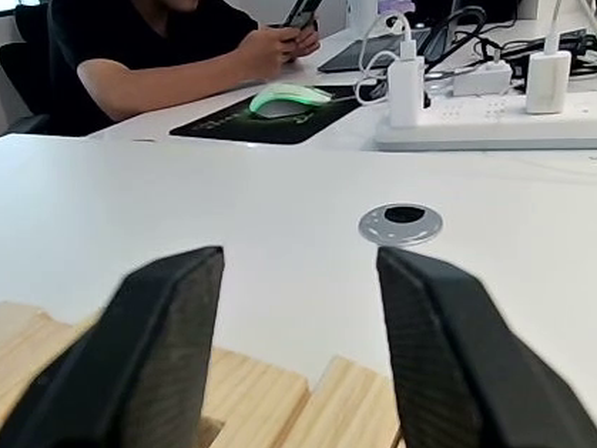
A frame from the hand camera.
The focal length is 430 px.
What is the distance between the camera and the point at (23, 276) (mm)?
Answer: 327 millimeters
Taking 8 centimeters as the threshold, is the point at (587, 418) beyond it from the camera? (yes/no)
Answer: no
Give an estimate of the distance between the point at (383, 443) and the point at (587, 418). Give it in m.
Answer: 0.103 meters
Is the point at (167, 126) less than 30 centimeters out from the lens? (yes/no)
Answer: no
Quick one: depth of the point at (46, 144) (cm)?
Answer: 67.6 centimeters
